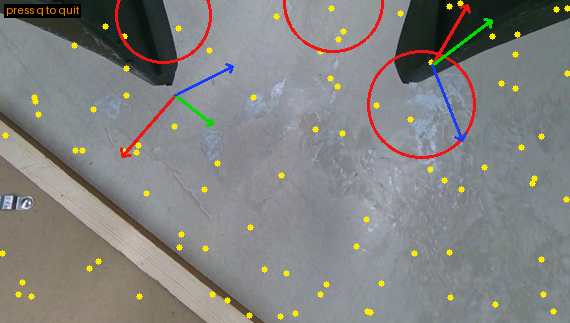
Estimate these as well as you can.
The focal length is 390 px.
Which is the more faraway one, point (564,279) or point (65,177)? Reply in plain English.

My answer is point (564,279).

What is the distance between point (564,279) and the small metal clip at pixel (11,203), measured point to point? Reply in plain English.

Straight line: 33.0 centimetres.

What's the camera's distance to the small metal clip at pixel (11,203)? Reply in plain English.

Its depth is about 21.0 centimetres.

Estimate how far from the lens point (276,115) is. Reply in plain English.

That's 24.4 centimetres.

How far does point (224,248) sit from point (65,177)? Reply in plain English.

Around 9.7 centimetres, point to point.

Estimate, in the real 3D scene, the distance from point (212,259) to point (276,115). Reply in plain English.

Best guess: 9.5 centimetres.

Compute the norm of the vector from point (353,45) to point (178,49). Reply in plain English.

About 11.6 centimetres apart.

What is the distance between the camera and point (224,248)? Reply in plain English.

I'd estimate 22.9 centimetres.

